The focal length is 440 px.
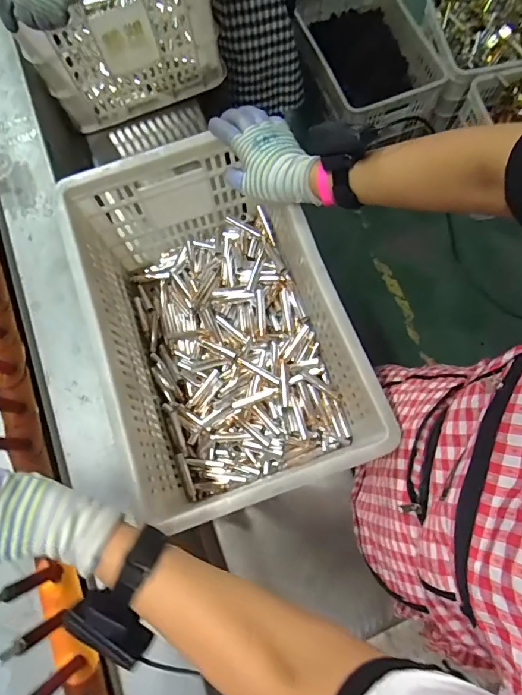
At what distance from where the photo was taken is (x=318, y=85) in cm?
147.0

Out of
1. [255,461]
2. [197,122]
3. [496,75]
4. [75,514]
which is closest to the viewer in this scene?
[75,514]

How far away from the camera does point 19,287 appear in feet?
2.070

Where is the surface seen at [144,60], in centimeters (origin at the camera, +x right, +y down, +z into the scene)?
(-22.1, -54.3, 83.0)

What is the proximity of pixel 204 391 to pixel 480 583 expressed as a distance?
1.624ft

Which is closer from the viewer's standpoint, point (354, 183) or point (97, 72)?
point (354, 183)

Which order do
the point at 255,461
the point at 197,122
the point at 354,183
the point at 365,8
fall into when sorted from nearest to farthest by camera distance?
the point at 354,183 < the point at 255,461 < the point at 197,122 < the point at 365,8

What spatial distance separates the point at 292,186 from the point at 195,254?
1.033 feet

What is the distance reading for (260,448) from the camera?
66.6cm

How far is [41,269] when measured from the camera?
2.120 ft

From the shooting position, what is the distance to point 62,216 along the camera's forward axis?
56.2 cm

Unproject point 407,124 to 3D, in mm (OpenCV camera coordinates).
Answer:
(519, -790, 1551)

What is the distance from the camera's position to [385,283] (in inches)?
61.09

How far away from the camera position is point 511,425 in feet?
0.991

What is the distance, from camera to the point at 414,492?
46.4 centimetres

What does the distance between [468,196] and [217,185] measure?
1.314 feet

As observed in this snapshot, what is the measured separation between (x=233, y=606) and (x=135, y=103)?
93.6 cm

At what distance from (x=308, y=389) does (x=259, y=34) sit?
0.774 m

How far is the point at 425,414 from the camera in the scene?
49.1 centimetres

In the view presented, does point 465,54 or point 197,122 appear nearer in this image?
point 197,122

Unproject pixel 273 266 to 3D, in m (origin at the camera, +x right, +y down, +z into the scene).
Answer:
(0.022, -0.137, 0.741)

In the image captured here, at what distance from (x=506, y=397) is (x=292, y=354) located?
0.401 m

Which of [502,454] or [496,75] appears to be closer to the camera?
[502,454]
